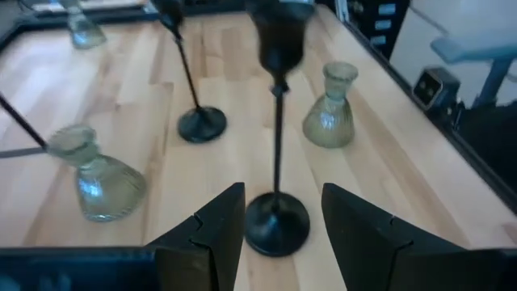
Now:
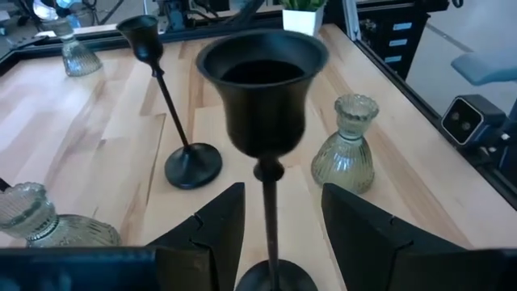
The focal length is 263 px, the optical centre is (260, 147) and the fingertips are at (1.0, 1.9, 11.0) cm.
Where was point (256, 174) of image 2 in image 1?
[274, 92]
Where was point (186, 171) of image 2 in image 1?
[196, 128]
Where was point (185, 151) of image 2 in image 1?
[196, 111]
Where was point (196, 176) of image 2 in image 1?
[205, 133]
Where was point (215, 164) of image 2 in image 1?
[220, 124]
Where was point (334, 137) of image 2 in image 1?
[321, 100]
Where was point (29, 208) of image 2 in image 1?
[80, 146]
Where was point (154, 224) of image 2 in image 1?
[172, 170]
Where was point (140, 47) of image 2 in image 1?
[166, 14]
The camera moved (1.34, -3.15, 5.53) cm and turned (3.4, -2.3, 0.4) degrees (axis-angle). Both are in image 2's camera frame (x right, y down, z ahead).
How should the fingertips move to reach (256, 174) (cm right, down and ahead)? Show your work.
Same point in image 1: (274, 92)
Lens distortion: small
Corrected for the turn = (274, 92) rotated by (-3.4, 2.3, -0.4) degrees = (284, 108)
Parallax in y = 108 − 174 = -66 px
Pixels from centre = 108 − 147 = -39 px
Depth = (focal length × move down − pixels from centre × move ahead) ÷ parallax = (263 × (-3.15) − (-39) × 5.53) ÷ (-66) = (-828.45 − (-215.67)) ÷ (-66) = -612.78 ÷ (-66) = 9.3 cm
Right of the camera = (x − centre x) × depth ÷ focal length = (256 − 260) × 9.3 ÷ 263 = -0.1 cm
Down from the camera = (y − centre y) × depth ÷ focal length = (174 − 147) × 9.3 ÷ 263 = 1.0 cm
Offset = (right, down, depth) − fingertips = (-0.1, 1.0, 9.3) − (1.0, 1.9, 11.0) = (-1.1, -0.9, -1.7) cm
Between the fingers? maybe
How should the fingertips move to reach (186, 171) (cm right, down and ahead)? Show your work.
Same point in image 1: (196, 128)
Lens distortion: small
Corrected for the turn = (196, 128) rotated by (-3.4, 2.3, -0.4) degrees = (207, 144)
Parallax in y = 144 − 171 = -27 px
Pixels from centre = 144 − 147 = -3 px
Depth = (focal length × move down − pixels from centre × move ahead) ÷ parallax = (263 × (-3.15) − (-3) × 5.53) ÷ (-27) = (-828.45 − (-16.59)) ÷ (-27) = -811.86 ÷ (-27) = 30.1 cm
Right of the camera = (x − centre x) × depth ÷ focal length = (186 − 260) × 30.1 ÷ 263 = -8.5 cm
Down from the camera = (y − centre y) × depth ÷ focal length = (171 − 147) × 30.1 ÷ 263 = 2.7 cm
Offset = (right, down, depth) − fingertips = (-8.5, 2.7, 30.1) − (1.0, 1.9, 11.0) = (-9.5, 0.8, 19.1) cm
Between the fingers? no
